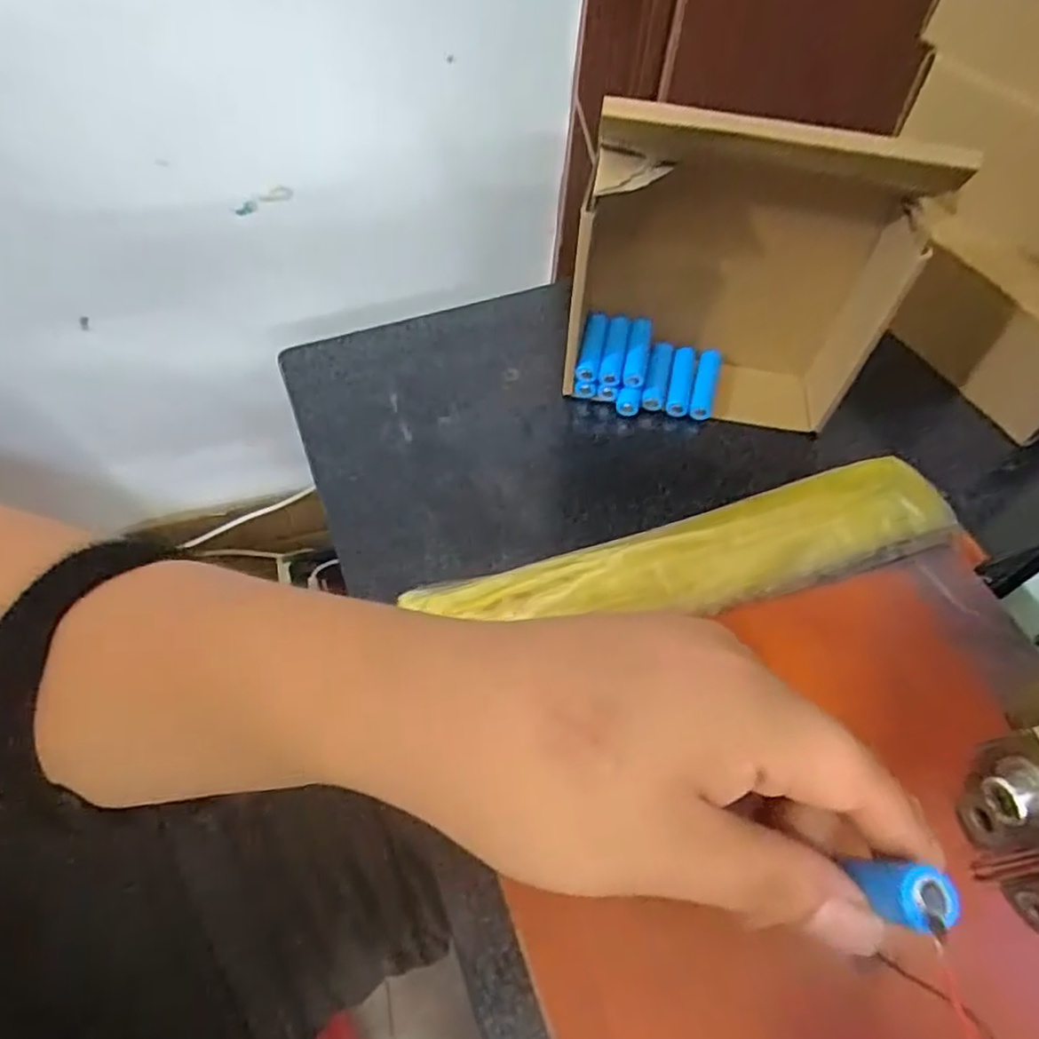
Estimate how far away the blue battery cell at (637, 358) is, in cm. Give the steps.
Endpoints: (643, 318), (632, 387)
Physical span ~ 4.4 cm
Span in the image = sqrt((643 - 632)**2 + (387 - 318)**2) = 70 px
Focal length ~ 700 px
Distance from the camera = focal length * physical span / span in the image = 700 * 4.4 / 70 = 44.0 cm
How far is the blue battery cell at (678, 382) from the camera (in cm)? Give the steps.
Endpoints: (687, 346), (674, 417)
Physical span ~ 4.6 cm
Span in the image = sqrt((687 - 674)**2 + (417 - 346)**2) = 72 px
Distance from the camera = focal length * physical span / span in the image = 700 * 4.6 / 72 = 44.7 cm
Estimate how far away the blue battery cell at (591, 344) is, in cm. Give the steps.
Endpoints: (598, 313), (583, 383)
Physical span ~ 4.6 cm
Span in the image = sqrt((598 - 583)**2 + (383 - 313)**2) = 72 px
Distance from the camera = focal length * physical span / span in the image = 700 * 4.6 / 72 = 44.7 cm
